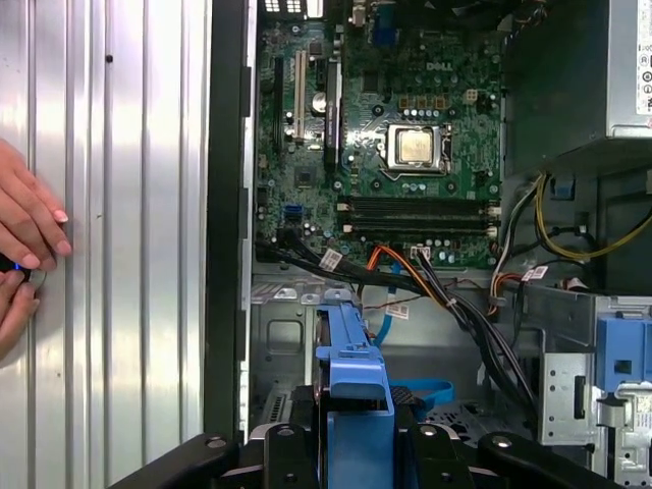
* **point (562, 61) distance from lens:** 317 mm
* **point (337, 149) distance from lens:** 396 mm
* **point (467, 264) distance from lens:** 409 mm
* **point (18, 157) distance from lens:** 414 mm
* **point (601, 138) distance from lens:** 271 mm
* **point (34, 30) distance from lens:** 421 mm
